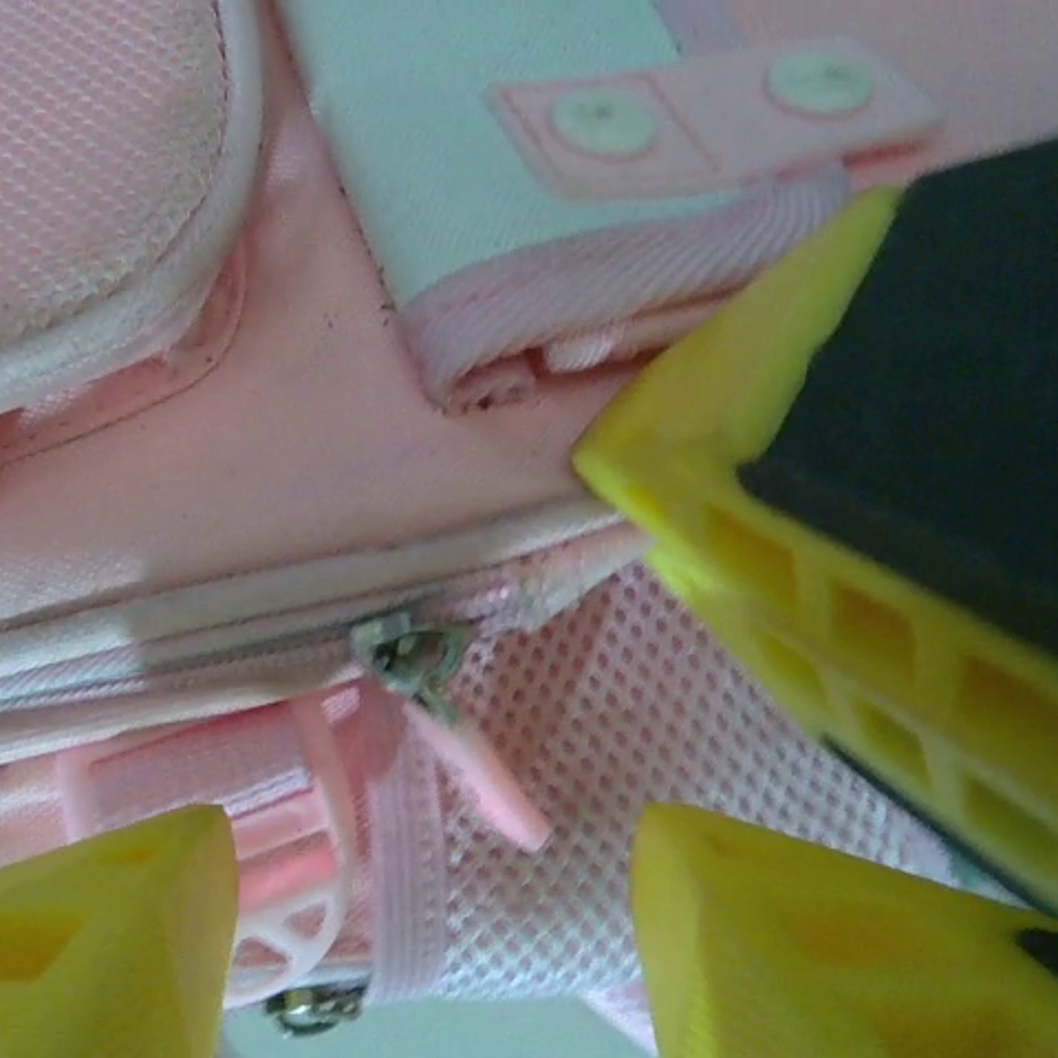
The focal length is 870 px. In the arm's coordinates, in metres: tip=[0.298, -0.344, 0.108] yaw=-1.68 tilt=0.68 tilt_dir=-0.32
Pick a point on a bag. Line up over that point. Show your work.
Bag: pixel (232, 589)
Going straight down, the gripper lands at: (406, 826)
Offset right in the picture ≈ -0.022 m
Offset up in the picture ≈ 0.029 m
Picture right, in the arm's axes = (cos(yaw), sin(yaw)) = (cos(-1.68), sin(-1.68)) = (-0.109, -0.994)
Picture up, in the arm's axes = (-sin(yaw), cos(yaw)) = (0.994, -0.109)
Move = offset right × picture right + offset up × picture up = -0.022 × (-0.109, -0.994) + 0.029 × (0.994, -0.109) = (0.031, 0.019) m
New position = tip + move = (0.298, -0.344) + (0.031, 0.019) = (0.329, -0.325) m
Distance to move = √(0.031² + 0.019²) = 0.036 m
Lined up to begin with (within 0.02 m)? 0.036 ≥ 0.02, so no
